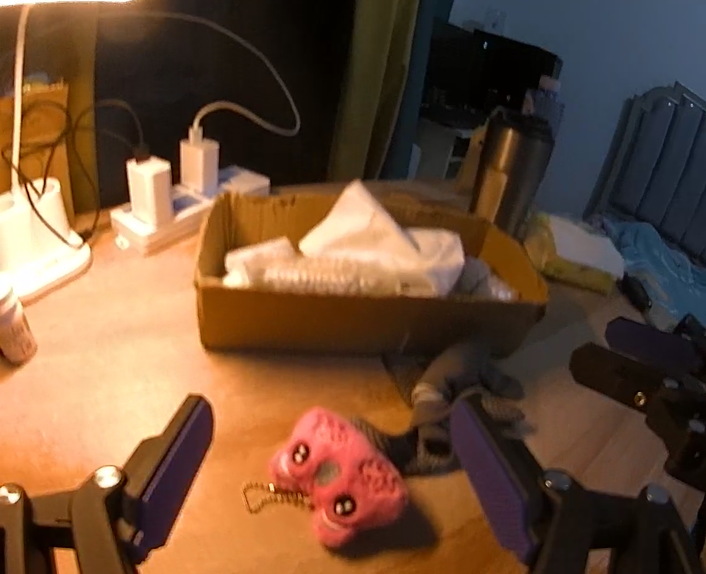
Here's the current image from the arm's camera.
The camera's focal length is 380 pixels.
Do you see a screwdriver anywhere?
no
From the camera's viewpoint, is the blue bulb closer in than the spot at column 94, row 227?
no blue bulb visible
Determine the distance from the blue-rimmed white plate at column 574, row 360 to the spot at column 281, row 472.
no blue-rimmed white plate in view
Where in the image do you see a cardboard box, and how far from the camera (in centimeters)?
column 363, row 326, 25.1 cm
